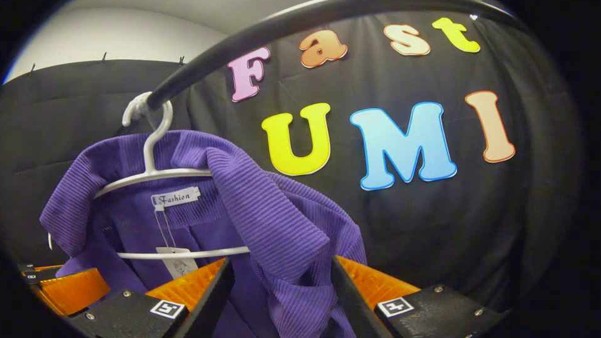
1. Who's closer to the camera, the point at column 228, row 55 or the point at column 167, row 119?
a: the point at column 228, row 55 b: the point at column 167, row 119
a: the point at column 228, row 55
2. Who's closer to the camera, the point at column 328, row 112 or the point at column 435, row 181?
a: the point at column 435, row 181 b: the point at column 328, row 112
a: the point at column 435, row 181
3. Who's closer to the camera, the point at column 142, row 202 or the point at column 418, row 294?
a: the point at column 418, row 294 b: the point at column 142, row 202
a: the point at column 418, row 294
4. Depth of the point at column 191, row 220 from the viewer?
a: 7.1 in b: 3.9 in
a: 7.1 in
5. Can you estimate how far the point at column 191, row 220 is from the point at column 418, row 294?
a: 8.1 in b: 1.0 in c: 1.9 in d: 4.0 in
a: 8.1 in
